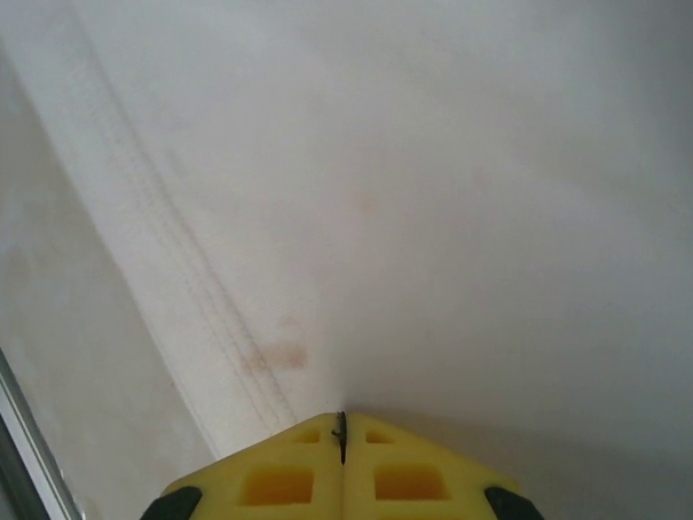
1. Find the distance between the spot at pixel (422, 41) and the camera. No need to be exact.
8 cm.
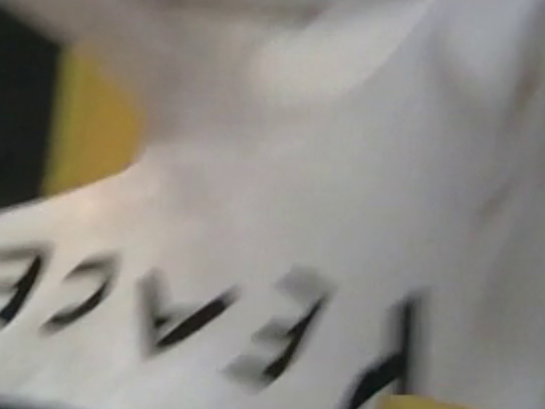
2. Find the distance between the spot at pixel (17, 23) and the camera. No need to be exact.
16 cm.
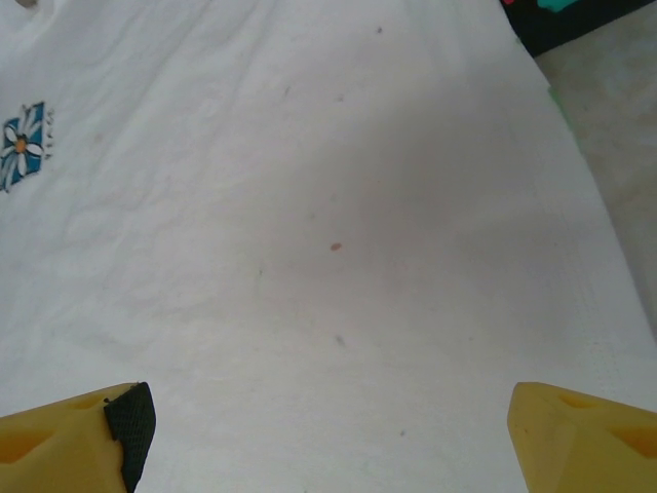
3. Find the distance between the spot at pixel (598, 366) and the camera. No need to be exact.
14 cm.
